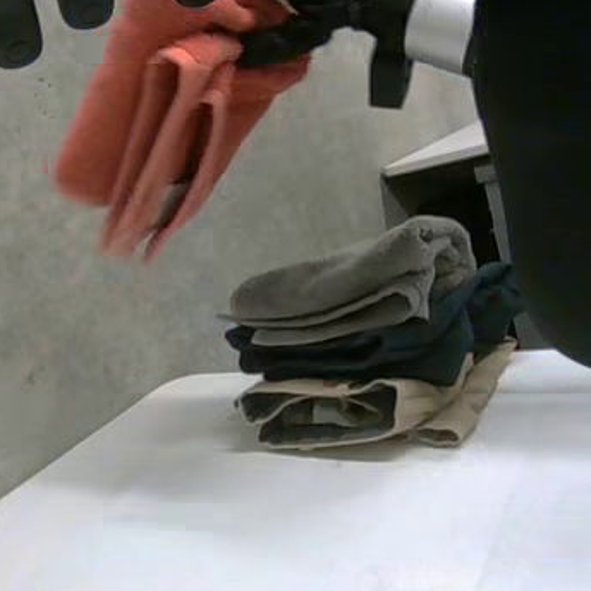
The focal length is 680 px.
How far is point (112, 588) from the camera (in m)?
0.516
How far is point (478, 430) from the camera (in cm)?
58.4
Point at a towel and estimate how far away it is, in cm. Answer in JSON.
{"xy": [303, 414], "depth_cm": 65.4}
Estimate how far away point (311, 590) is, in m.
0.446
